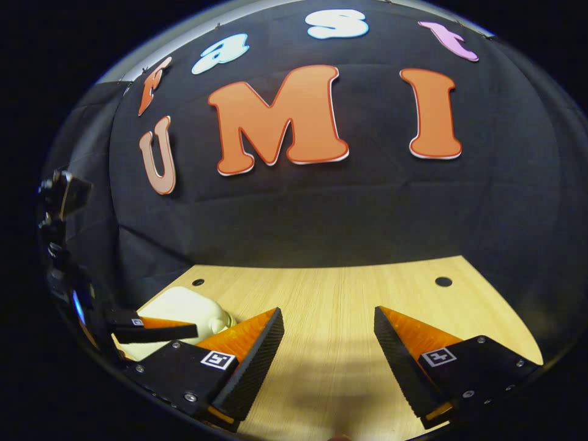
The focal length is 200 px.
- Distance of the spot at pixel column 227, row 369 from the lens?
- Around 6.0 centimetres.
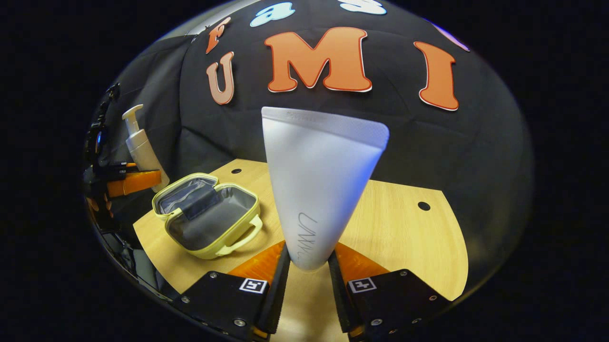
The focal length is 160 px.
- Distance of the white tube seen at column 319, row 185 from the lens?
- Around 6.0 centimetres.
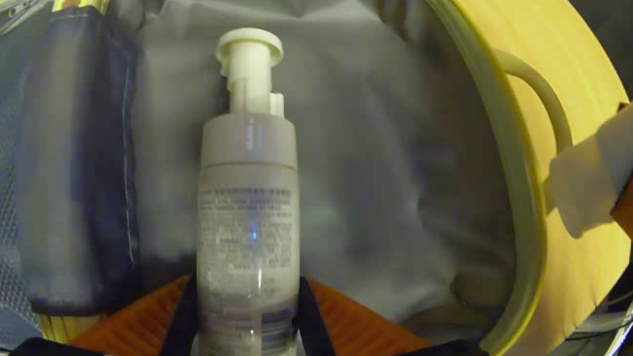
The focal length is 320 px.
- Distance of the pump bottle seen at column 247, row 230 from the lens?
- Around 10.7 centimetres.
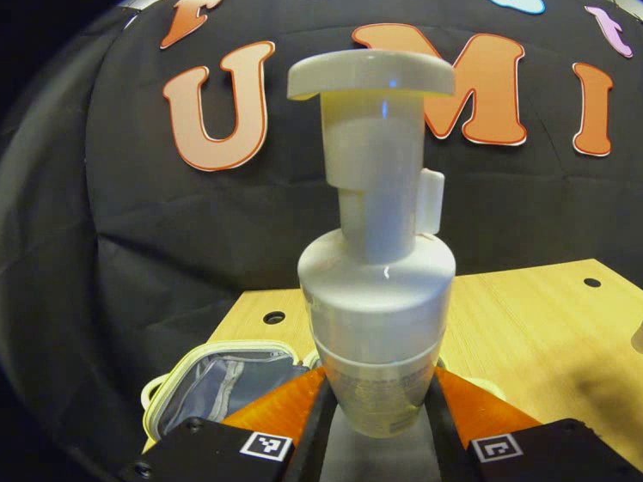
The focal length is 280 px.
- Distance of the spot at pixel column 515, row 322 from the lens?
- Around 45.1 centimetres.
